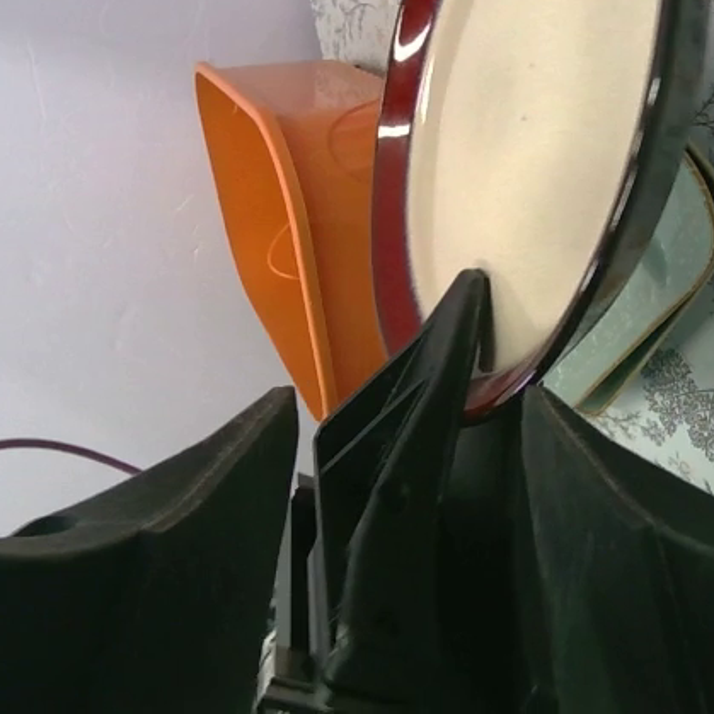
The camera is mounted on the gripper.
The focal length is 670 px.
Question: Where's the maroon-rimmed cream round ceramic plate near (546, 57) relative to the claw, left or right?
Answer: To center on the maroon-rimmed cream round ceramic plate near (546, 57), the arm must translate right.

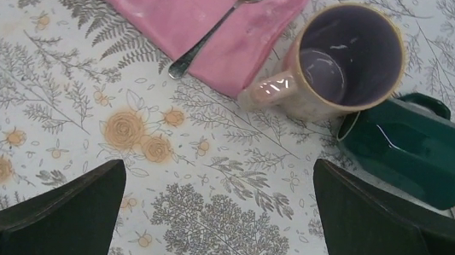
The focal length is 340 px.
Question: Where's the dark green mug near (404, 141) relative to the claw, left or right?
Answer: To center on the dark green mug near (404, 141), the arm must translate right.

